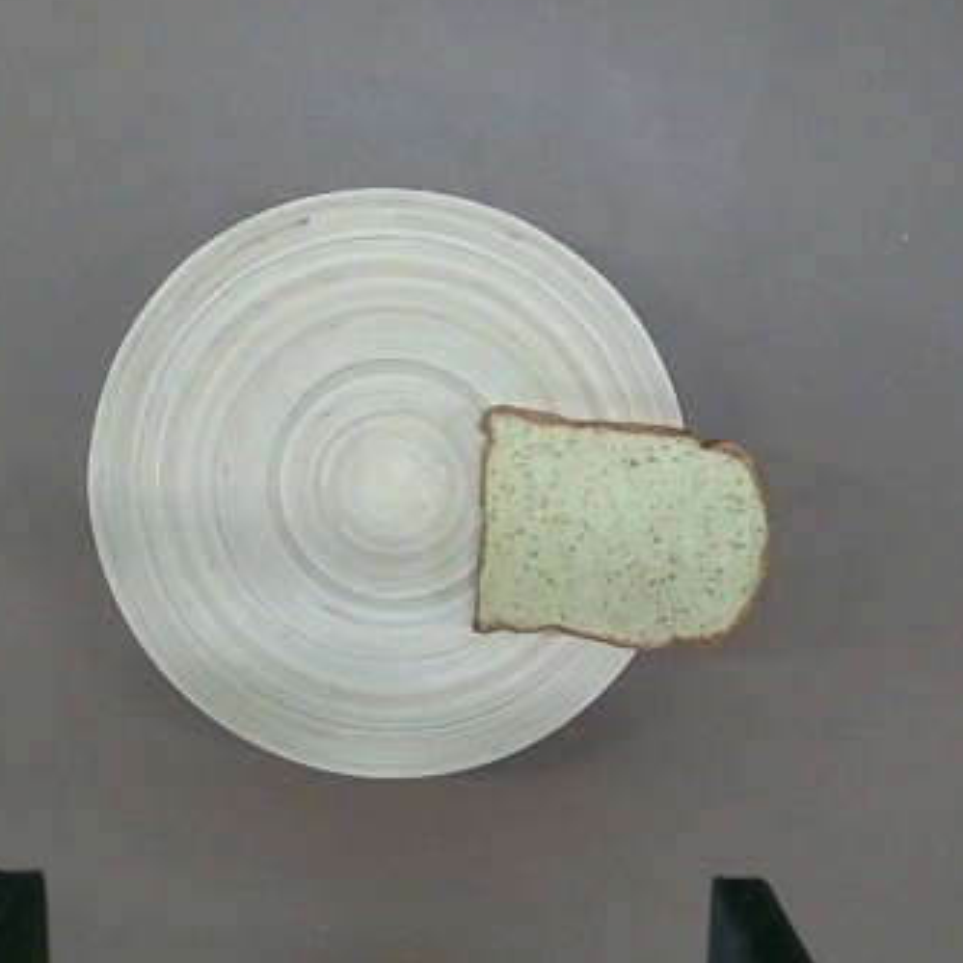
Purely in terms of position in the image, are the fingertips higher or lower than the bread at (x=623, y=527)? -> lower
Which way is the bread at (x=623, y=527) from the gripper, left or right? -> right
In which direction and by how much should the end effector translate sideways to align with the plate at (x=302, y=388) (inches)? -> left: 2.7
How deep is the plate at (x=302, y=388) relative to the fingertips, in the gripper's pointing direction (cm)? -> 41.4
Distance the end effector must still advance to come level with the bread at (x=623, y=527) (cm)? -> 38.1
